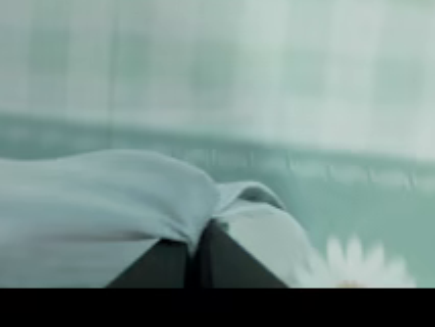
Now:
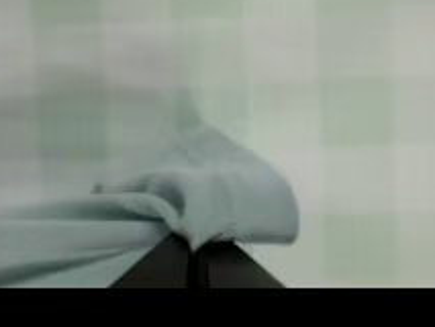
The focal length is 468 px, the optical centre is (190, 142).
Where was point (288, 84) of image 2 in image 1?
out of view
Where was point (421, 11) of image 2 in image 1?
out of view
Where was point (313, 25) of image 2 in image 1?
out of view
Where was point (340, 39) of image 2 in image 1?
out of view
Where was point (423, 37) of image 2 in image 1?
out of view
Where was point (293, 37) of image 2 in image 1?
out of view
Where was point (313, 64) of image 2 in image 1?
out of view
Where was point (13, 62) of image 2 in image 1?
out of view
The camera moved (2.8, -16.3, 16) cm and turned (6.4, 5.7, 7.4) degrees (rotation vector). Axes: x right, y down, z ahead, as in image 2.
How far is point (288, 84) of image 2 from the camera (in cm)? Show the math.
Same point in image 1: out of view, so can't triangulate
Depth ≈ 25.9 cm
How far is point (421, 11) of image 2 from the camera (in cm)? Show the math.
Same point in image 1: out of view, so can't triangulate
Depth ≈ 25.3 cm
